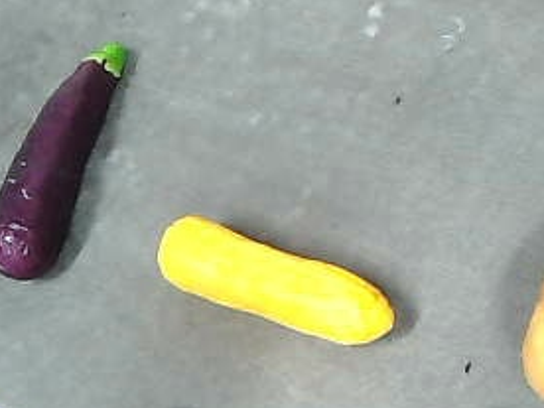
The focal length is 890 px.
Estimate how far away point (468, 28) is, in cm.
49.8
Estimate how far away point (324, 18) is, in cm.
53.3
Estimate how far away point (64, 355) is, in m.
0.487
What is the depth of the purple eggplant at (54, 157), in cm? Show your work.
Real size: about 3.6 cm
Endpoints: (20, 146), (83, 167)
Size in pixels = sqrt((83 - 20)^2 + (167 - 146)^2) = 66 px
Distance = focal length * real size / size in pixels = 890 * 3.6 / 66 = 48.5 cm
